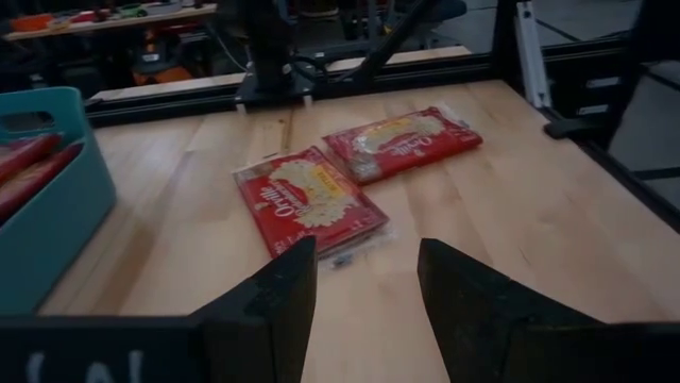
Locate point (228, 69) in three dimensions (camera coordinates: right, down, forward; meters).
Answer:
(-0.956, -1.053, 2.888)

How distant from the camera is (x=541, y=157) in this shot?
374 mm

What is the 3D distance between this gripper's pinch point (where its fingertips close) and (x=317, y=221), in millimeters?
201

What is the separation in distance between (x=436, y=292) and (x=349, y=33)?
3.169 meters

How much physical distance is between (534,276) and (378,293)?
0.389 ft

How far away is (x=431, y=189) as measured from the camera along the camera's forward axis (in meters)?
0.350

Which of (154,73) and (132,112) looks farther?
(154,73)

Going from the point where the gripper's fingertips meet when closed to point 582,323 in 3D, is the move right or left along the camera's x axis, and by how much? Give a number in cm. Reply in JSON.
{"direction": "right", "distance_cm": 3.0}

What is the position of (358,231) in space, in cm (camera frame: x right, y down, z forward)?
(1.4, 3.1, 29.7)

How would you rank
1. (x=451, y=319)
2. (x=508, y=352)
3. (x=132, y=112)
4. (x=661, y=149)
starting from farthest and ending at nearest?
(x=661, y=149), (x=132, y=112), (x=451, y=319), (x=508, y=352)

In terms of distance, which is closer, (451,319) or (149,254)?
(451,319)

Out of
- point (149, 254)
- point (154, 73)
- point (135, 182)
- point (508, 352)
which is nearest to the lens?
point (508, 352)

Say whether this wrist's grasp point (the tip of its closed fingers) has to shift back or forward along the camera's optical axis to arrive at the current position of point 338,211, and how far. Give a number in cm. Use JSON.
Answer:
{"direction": "forward", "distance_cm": 20.6}

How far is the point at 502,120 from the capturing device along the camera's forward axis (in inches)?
17.49

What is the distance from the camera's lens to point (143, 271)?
0.302 meters

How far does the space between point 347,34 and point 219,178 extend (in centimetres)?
286.7

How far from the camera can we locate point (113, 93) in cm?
67.3

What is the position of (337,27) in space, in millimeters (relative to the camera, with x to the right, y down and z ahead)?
(-43, -1438, 2942)

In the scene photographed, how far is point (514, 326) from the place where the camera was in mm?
59

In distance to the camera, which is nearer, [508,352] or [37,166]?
[508,352]

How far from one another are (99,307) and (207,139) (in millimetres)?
271

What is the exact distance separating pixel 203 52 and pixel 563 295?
3107 millimetres

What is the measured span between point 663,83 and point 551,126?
2.675 metres

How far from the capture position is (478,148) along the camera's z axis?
399 mm

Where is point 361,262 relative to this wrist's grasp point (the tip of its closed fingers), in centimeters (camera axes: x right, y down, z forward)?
(0.6, 3.7, 17.6)

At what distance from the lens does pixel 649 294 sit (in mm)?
237

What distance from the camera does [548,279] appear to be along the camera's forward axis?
25.5cm
